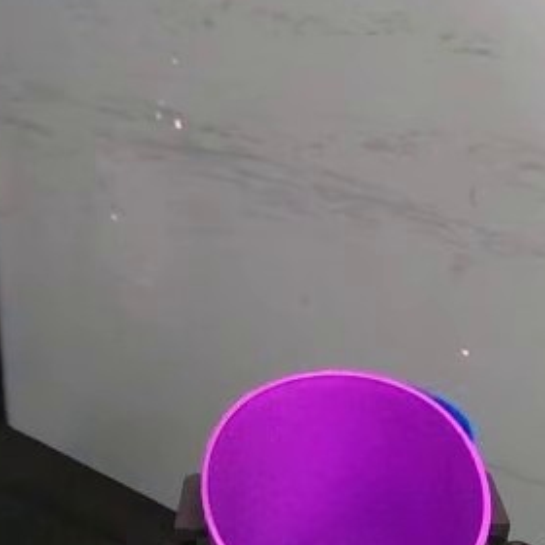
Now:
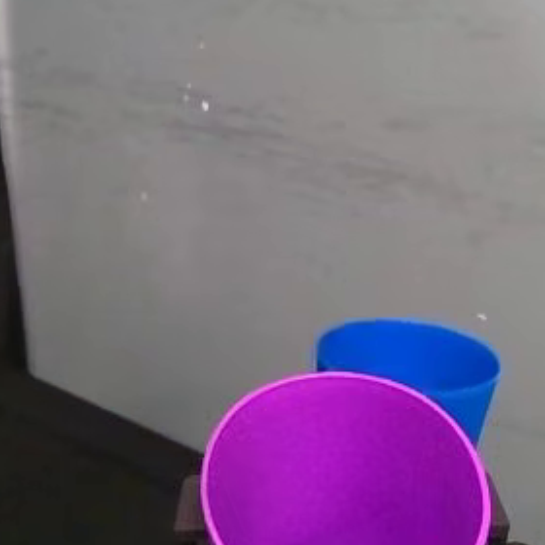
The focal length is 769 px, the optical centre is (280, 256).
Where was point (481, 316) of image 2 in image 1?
[462, 351]
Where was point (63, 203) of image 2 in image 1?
[33, 221]
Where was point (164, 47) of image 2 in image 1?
[138, 61]
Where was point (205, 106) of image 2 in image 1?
[177, 124]
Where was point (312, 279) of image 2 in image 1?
[286, 307]
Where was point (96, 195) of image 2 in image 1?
[66, 214]
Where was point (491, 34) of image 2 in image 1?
[476, 51]
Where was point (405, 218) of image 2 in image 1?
[384, 246]
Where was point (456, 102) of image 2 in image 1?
[439, 123]
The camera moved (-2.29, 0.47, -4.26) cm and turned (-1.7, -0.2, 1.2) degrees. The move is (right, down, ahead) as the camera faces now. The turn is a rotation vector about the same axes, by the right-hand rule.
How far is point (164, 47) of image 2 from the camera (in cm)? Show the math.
Same point in image 1: (138, 61)
Lens distortion: small
Without the rotation = (138, 61) rotated by (1.7, 0.2, -1.2) degrees = (135, 40)
Disparity in x = 135 - 164 = -29 px
Pixels from centre = 135 - 280 = -145 px
Depth = (focal length · move right - pixels from centre · move ahead) / disparity = (769 · (-2.29) - (-145) · (-4.26)) / (-29) = (-1761.01 - 617.7) / (-29) = -2378.71 / (-29) = 82.0 cm
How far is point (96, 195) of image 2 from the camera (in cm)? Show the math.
Same point in image 1: (66, 214)
Lens distortion: small
Without the rotation = (66, 214) rotated by (1.7, 0.2, -1.2) degrees = (67, 196)
Disparity in x = 67 - 96 = -29 px
Pixels from centre = 67 - 280 = -213 px
Depth = (focal length · move right - pixels from centre · move ahead) / disparity = (769 · (-2.29) - (-213) · (-4.26)) / (-29) = (-1761.01 - 907.38) / (-29) = -2668.39 / (-29) = 92.0 cm
